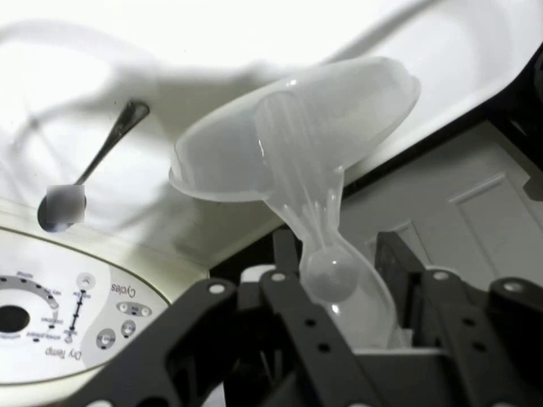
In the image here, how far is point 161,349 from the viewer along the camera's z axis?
0.303ft

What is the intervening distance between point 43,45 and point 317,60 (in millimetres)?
204

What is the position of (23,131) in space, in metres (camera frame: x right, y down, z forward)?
(-0.203, -0.059, 0.336)

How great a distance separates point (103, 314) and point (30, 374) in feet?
0.279

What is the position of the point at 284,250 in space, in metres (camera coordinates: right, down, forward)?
(0.005, 0.017, 0.148)

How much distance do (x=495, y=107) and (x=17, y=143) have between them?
5.182 feet

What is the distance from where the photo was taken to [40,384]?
39.6 cm

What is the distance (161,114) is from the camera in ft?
1.162

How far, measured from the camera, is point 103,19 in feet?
0.917

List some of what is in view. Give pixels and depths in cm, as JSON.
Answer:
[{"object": "dust pan", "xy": [326, 121], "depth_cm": 19.3}]

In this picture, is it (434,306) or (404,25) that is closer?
(434,306)

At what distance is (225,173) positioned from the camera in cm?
19.9

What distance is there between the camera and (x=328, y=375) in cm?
7.8

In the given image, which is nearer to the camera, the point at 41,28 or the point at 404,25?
the point at 41,28

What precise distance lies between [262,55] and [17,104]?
193 millimetres

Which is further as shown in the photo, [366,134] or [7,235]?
[7,235]

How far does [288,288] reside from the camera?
4.74 inches

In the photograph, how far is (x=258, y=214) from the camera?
498mm
